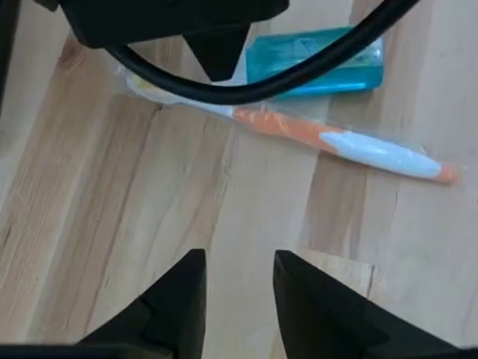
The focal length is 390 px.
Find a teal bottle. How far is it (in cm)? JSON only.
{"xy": [277, 52], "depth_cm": 21.2}
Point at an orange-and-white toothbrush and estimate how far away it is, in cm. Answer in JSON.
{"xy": [367, 150], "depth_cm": 19.9}
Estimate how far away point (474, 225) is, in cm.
19.1
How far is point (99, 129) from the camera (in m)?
0.239
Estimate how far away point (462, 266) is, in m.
0.188
